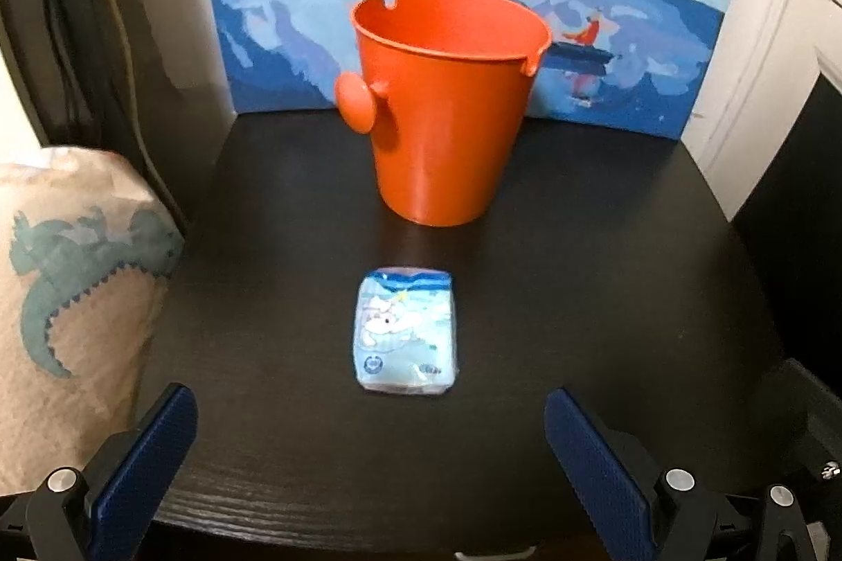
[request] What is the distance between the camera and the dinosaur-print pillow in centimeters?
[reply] 22.0 cm.
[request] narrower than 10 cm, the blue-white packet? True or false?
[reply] True.
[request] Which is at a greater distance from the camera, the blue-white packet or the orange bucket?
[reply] The blue-white packet.
